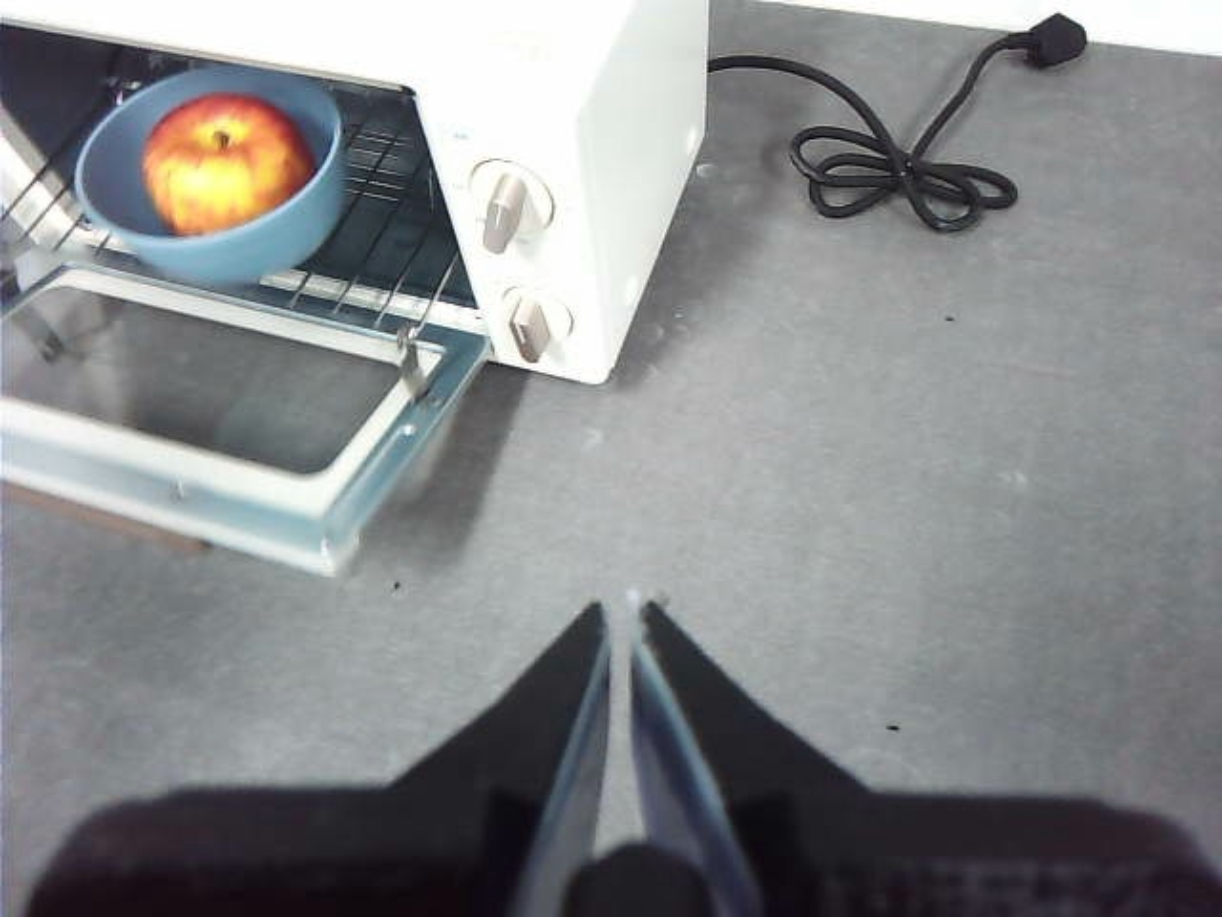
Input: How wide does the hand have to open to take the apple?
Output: My estimate is 2.8 in.
